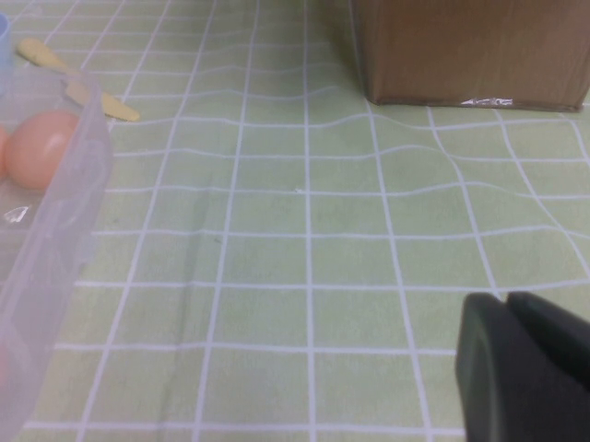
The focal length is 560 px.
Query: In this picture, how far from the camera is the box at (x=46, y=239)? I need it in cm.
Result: 26.5 cm
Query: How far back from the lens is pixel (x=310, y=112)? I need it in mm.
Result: 426 mm
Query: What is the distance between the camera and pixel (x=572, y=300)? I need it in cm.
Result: 28.2 cm
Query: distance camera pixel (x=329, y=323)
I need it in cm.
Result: 27.6 cm
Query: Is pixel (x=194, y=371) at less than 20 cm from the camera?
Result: no
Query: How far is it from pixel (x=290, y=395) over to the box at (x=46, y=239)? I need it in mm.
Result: 136 mm
